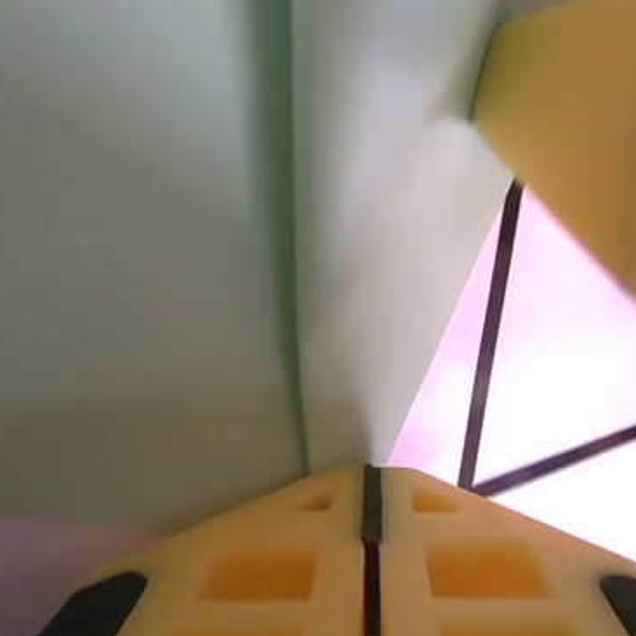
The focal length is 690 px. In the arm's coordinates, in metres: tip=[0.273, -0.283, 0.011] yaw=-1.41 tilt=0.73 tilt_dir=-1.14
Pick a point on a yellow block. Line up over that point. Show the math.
Yellow block: pixel (612, 96)
Going straight down, the gripper lands at: (360, 489)
Gap right in the picture ≈ 0.011 m
Gap up in the picture ≈ 0.055 m
Picture right, in the arm's axes = (cos(yaw), sin(yaw)) = (cos(-1.41), sin(-1.41)) = (0.160, -0.987)
Picture up, in the arm's axes = (-sin(yaw), cos(yaw)) = (0.987, 0.160)
Move = gap right × picture right + gap up × picture up = 0.011 × (0.160, -0.987) + 0.055 × (0.987, 0.160) = (0.056, -0.002) m
New position = tip + move = (0.273, -0.283) + (0.056, -0.002) = (0.329, -0.285) m
Distance to move = √(0.056² + (-0.002)²) = 0.056 m
Lined up to begin with (within 0.02 m)? 0.056 ≥ 0.02, so no
